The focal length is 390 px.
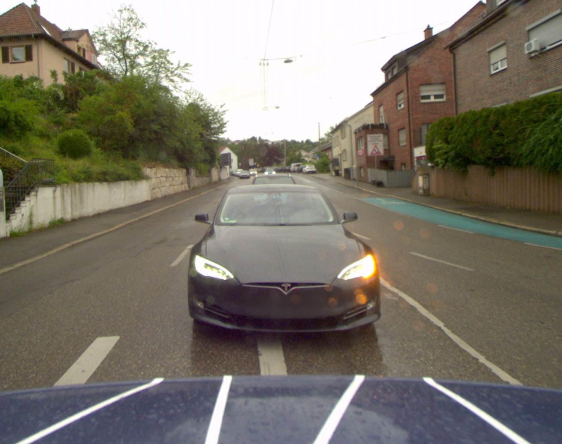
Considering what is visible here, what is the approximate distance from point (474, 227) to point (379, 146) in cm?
1843

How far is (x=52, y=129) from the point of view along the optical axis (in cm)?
1927

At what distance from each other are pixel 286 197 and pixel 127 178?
53.1ft

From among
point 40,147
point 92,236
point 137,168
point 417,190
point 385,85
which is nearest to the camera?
point 92,236

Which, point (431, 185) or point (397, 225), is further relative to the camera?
point (431, 185)

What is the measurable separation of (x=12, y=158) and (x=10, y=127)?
161 centimetres

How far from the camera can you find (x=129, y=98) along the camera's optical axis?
21616mm

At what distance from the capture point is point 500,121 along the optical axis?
14.8m

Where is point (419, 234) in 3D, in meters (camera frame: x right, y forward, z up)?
(3.65, 11.45, -0.26)

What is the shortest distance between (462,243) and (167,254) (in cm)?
706

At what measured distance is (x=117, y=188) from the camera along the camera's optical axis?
18.1m

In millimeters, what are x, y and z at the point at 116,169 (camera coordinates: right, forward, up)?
(-8083, 17845, 2552)

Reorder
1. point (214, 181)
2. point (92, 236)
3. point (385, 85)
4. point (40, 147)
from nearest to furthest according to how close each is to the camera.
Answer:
point (92, 236)
point (40, 147)
point (385, 85)
point (214, 181)

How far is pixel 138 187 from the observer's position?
21.2m

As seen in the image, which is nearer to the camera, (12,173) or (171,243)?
(171,243)

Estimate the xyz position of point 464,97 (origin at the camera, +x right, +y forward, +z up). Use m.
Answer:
(9.91, 22.71, 7.03)

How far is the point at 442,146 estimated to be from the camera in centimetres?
1805

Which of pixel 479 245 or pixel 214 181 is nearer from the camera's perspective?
pixel 479 245

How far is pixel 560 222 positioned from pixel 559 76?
670 cm

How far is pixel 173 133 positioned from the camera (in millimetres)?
35176

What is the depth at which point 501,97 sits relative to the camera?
64.2 ft

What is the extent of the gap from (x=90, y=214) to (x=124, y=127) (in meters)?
6.01

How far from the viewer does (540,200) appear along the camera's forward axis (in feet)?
47.6
